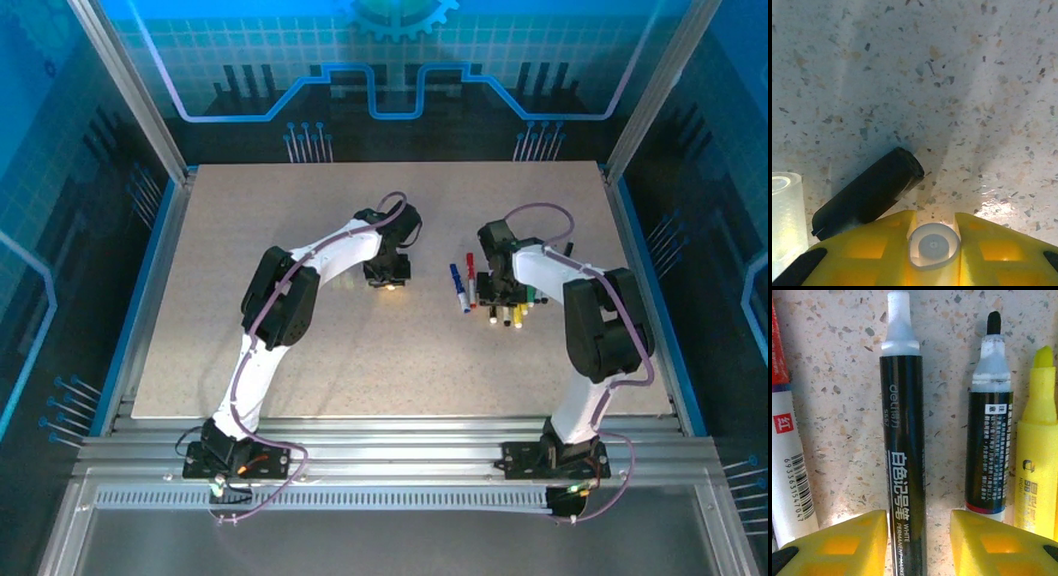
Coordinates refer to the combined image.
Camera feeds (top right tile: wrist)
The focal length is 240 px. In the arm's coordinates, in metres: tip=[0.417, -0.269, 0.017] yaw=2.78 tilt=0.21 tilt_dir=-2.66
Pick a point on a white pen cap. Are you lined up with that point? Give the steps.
White pen cap: pixel (934, 248)
Where the gripper would land: (934, 225)
Error right in the picture ≈ -0.002 m
Error up in the picture ≈ 0.003 m
Picture right, in the arm's axes = (cos(yaw), sin(yaw)) = (cos(2.78), sin(2.78)) = (-0.935, 0.354)
Picture up, in the arm's axes = (-sin(yaw), cos(yaw)) = (-0.354, -0.935)
Move = error right × picture right + error up × picture up = -0.002 × (-0.935, 0.354) + 0.003 × (-0.354, -0.935) = (0.001, -0.004) m
New position = tip + move = (0.417, -0.269) + (0.001, -0.004) = (0.418, -0.273) m
Distance to move = √(0.001² + (-0.004)²) = 0.004 m
Lined up (within 0.02 m)? 0.004 < 0.02, so yes
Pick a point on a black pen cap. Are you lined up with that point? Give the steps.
Black pen cap: pixel (872, 191)
Where the gripper would land: (934, 225)
Error right in the picture ≈ -0.020 m
Error up in the picture ≈ 0.021 m
Picture right, in the arm's axes = (cos(yaw), sin(yaw)) = (cos(2.78), sin(2.78)) = (-0.935, 0.354)
Picture up, in the arm's axes = (-sin(yaw), cos(yaw)) = (-0.354, -0.935)
Move = error right × picture right + error up × picture up = -0.020 × (-0.935, 0.354) + 0.021 × (-0.354, -0.935) = (0.011, -0.027) m
New position = tip + move = (0.417, -0.269) + (0.011, -0.027) = (0.428, -0.296) m
Distance to move = √(0.011² + (-0.027)²) = 0.029 m
Lined up (within 0.02 m)? 0.029 ≥ 0.02, so no
